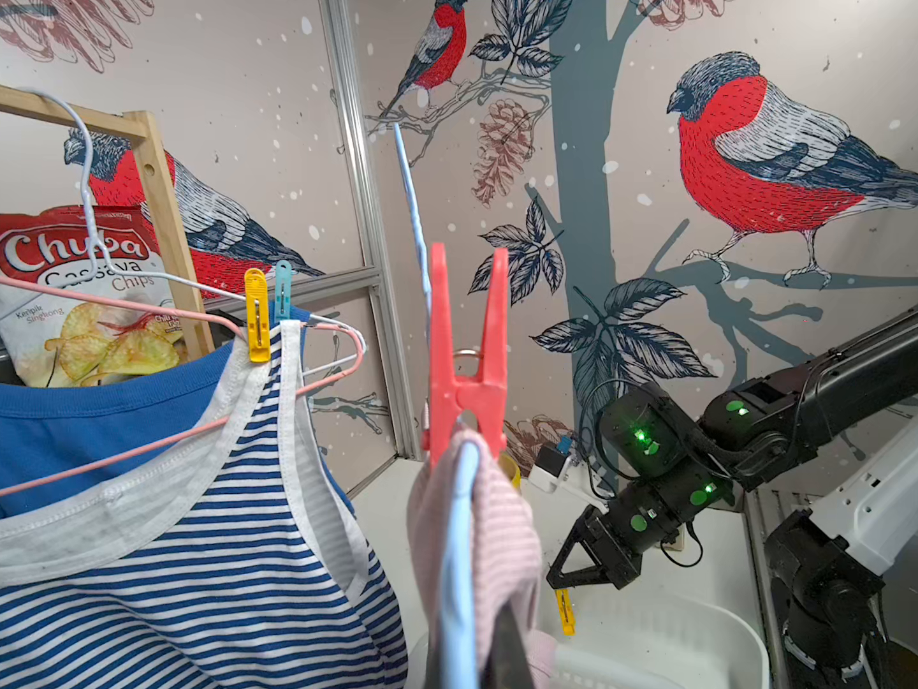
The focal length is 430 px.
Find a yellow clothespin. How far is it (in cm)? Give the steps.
Position in the image: (255, 278)
Edge pixels: (255, 268), (259, 362)
Span in the image = sqrt((259 - 255)^2 + (362 - 268)^2) = 94 px
Real span ≈ 6.0 cm
Distance from the camera = focal length * real span / span in the image = 430 * 6.0 / 94 = 27.4 cm
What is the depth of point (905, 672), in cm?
45.4
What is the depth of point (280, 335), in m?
0.299
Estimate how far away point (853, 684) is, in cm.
43.8
